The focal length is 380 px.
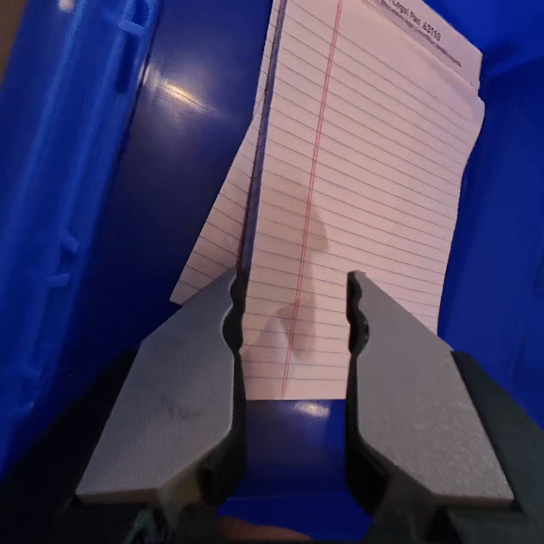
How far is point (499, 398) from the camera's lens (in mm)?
75

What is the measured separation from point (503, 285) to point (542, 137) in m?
0.078

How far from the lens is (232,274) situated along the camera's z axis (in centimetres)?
12.7

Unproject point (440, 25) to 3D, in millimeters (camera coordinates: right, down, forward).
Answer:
(89, -126, 206)

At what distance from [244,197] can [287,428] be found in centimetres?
10.8

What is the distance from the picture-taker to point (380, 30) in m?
0.190

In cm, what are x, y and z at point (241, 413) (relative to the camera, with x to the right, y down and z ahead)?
(-0.6, 2.9, 7.5)

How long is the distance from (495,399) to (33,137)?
0.312ft

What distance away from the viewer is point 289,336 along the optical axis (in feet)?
0.572

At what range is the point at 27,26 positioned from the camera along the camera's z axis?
0.199 ft

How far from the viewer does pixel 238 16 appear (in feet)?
0.524

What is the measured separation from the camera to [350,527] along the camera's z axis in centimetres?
15.4

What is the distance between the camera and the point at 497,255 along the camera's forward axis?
197mm

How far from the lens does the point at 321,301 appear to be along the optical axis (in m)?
0.179

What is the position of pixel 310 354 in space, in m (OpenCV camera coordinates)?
(0.020, 0.041, 0.180)
